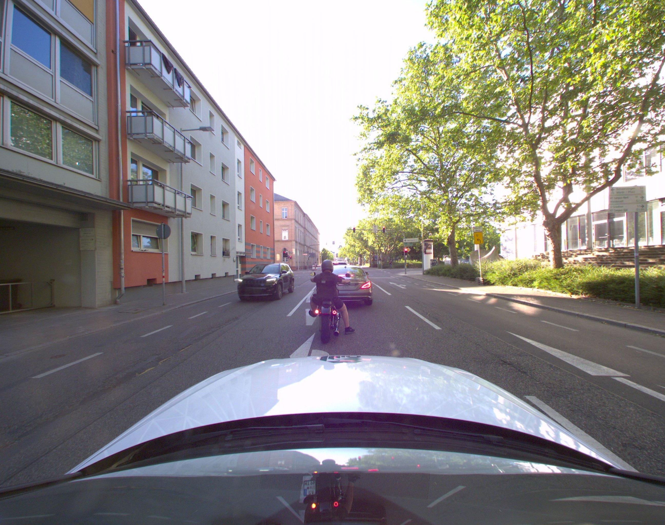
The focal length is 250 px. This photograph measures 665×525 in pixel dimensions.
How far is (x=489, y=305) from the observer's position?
880cm

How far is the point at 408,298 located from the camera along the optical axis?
34.2ft

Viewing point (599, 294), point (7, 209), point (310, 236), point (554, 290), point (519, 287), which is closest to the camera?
point (7, 209)

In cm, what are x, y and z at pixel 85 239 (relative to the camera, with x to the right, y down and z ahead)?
(-900, -75, 890)

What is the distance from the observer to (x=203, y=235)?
15.6m

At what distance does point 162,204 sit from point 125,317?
195 inches

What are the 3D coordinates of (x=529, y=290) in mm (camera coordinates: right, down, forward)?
(8662, 1304, 11226)

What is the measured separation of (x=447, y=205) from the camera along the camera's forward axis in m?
18.6

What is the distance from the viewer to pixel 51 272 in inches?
357

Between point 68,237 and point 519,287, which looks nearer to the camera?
point 68,237

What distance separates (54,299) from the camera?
901 centimetres

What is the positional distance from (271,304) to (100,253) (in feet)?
20.9

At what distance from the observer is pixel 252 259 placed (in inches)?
936

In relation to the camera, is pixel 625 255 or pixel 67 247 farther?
pixel 625 255

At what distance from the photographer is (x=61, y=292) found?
905cm

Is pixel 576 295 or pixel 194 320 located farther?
pixel 576 295

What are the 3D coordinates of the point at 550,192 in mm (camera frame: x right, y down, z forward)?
(11272, -3569, 13144)

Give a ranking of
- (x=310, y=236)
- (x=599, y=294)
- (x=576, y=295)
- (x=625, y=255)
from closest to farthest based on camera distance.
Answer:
(x=599, y=294) < (x=576, y=295) < (x=625, y=255) < (x=310, y=236)

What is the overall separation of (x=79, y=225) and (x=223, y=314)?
6.30 m

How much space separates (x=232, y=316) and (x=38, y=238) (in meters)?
8.22

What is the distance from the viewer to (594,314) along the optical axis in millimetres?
6824

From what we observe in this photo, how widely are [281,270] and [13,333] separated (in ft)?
27.9

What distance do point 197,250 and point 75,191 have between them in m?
8.12
